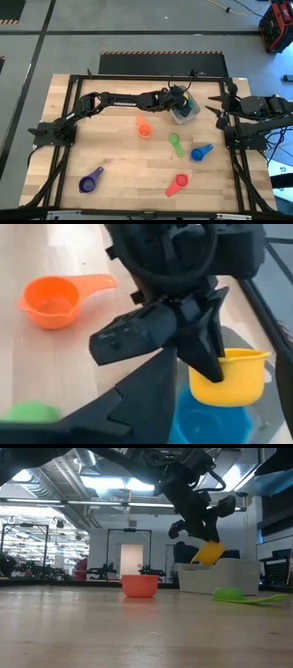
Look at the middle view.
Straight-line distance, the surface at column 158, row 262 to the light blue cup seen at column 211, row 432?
about 9 inches
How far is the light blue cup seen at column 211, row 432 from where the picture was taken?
about 15 inches
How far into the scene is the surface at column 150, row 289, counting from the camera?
about 9 inches
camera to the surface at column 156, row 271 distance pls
about 9 inches
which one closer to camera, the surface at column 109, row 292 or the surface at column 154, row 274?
the surface at column 154, row 274
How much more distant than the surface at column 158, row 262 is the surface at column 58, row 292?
about 9 inches
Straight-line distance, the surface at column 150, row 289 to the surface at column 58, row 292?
about 10 inches
